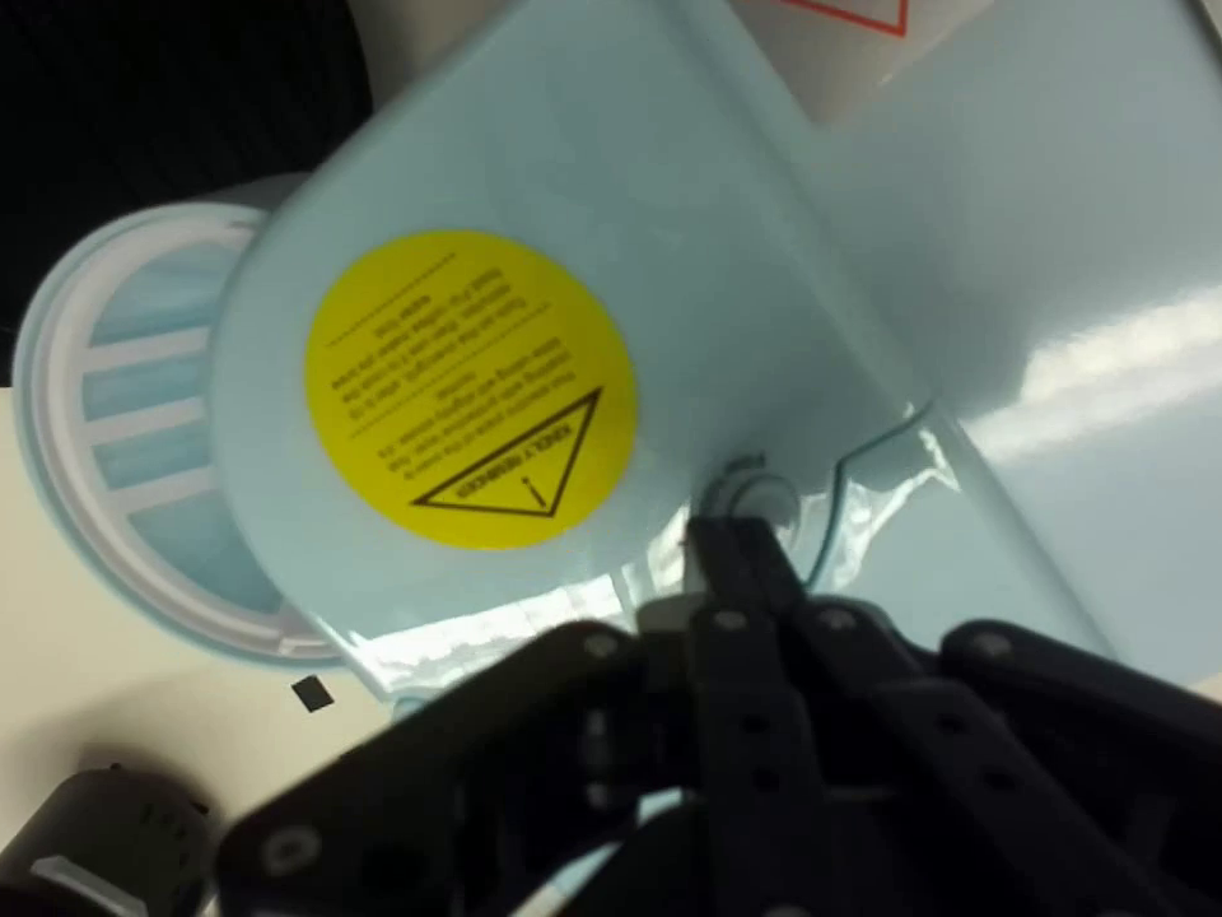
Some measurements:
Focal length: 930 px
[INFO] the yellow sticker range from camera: 18 cm
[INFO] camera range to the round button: 17 cm
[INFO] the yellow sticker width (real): 6 cm
